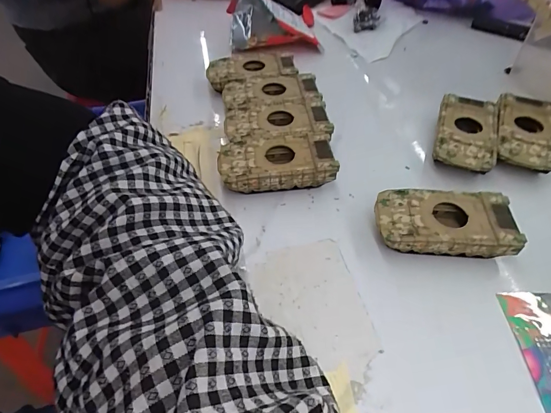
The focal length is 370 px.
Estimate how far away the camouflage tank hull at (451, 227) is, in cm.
27.8
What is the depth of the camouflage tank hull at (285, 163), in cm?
32.1
